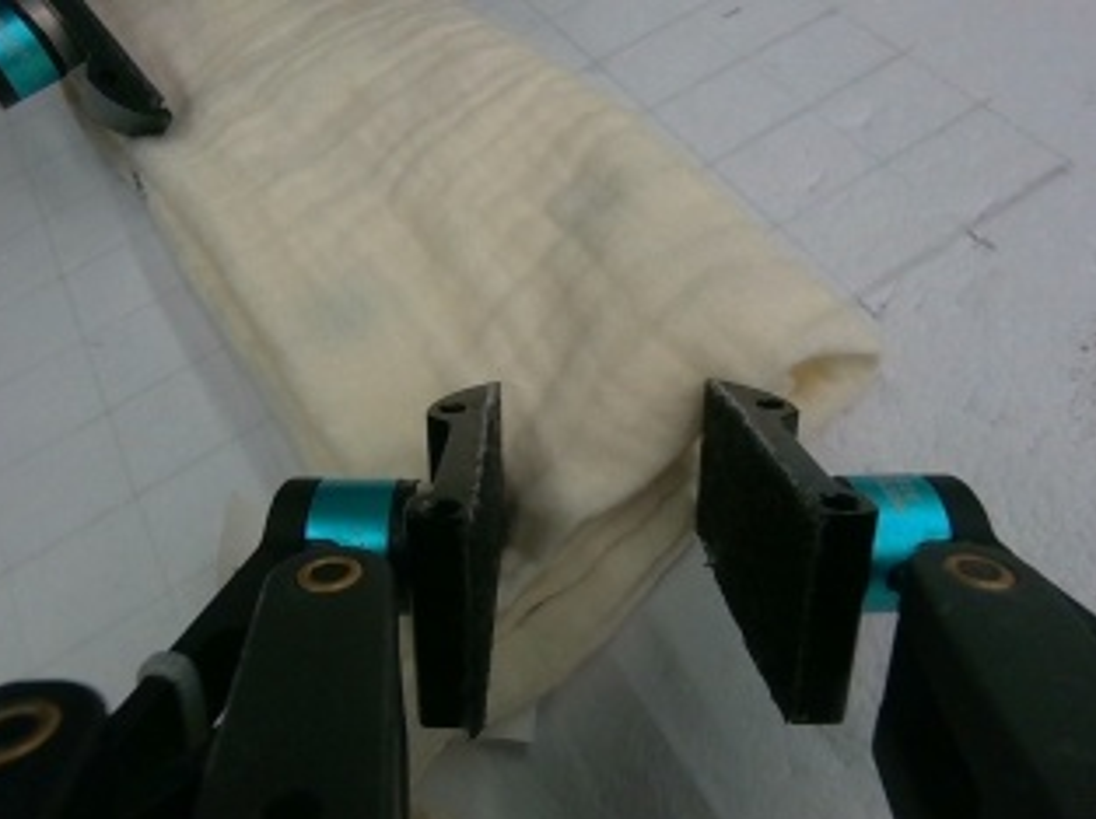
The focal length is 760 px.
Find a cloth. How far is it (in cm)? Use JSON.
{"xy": [439, 229], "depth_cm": 13.2}
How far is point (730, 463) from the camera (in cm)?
8.7
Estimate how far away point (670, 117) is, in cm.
15.2
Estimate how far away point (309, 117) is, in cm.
15.8
